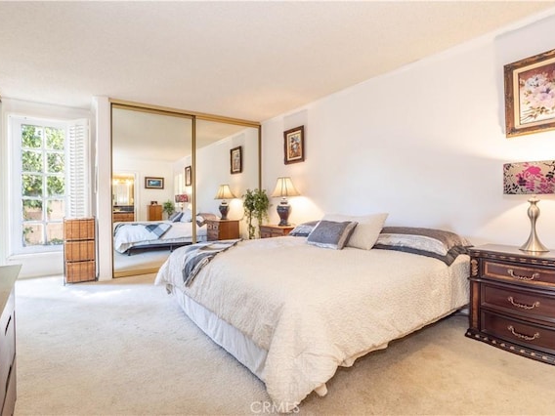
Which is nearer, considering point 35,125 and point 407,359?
point 407,359

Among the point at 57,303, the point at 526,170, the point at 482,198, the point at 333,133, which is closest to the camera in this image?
the point at 526,170

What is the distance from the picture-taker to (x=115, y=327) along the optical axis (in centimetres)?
266

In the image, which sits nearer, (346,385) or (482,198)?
(346,385)

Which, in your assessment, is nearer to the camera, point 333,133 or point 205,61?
point 205,61

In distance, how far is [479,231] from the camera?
2714mm

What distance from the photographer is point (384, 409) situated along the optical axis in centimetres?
157

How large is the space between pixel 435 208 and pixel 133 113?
13.5 ft

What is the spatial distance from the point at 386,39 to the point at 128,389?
10.5ft

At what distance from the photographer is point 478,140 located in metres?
2.73

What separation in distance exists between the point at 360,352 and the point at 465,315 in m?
1.68

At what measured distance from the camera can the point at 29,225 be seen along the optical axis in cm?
458

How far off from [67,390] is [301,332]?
4.59ft

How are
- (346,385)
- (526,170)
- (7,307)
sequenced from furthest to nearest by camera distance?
1. (526,170)
2. (346,385)
3. (7,307)

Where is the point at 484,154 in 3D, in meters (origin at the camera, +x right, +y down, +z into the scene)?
(1.80, -0.47, 2.69)

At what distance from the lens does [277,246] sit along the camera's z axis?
116 inches

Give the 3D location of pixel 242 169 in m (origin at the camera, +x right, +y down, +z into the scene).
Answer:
(-0.59, -0.66, 5.36)

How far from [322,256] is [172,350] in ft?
4.27

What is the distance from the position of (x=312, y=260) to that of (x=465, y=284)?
1332 millimetres

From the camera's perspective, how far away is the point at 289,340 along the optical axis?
152 cm

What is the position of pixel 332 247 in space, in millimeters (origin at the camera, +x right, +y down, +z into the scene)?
(504, 358, 2827)

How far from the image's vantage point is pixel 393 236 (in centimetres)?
282

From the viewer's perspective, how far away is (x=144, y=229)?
469 cm
